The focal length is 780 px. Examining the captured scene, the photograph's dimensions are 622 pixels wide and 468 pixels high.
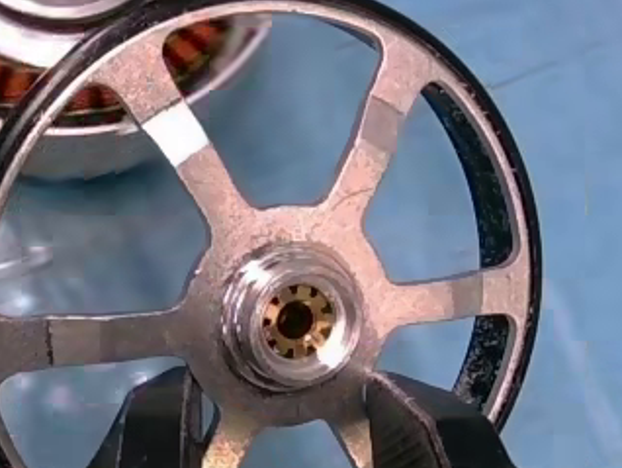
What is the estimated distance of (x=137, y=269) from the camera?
16.2 centimetres

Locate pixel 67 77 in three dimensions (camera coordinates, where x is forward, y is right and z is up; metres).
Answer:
(0.089, -0.028, 0.018)

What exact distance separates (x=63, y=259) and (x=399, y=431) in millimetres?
97

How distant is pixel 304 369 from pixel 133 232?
0.260 feet

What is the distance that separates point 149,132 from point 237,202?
14 millimetres

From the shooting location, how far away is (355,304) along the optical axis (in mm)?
99

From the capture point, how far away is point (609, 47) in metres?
0.221

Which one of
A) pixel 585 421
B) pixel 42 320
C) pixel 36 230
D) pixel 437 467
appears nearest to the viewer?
pixel 437 467

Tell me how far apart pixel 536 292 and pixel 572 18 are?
0.429ft

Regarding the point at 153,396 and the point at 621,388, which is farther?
the point at 621,388

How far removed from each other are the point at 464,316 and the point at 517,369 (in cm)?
1.3

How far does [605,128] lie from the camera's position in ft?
0.700

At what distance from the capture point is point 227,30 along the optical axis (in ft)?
0.467

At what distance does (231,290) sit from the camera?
0.095 meters

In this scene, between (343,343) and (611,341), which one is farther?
(611,341)

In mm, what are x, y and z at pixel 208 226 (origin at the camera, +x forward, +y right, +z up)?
(98, -13, 1)

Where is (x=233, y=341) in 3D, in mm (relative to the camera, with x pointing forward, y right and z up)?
(95, -10, -13)

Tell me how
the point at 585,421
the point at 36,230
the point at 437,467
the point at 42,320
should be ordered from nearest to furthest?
the point at 437,467
the point at 42,320
the point at 36,230
the point at 585,421

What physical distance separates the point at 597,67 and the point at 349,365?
0.488ft

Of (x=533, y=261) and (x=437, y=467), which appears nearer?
(x=437, y=467)

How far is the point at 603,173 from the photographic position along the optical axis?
0.209m

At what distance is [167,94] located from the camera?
9.3 cm

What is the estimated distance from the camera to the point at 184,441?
0.247ft
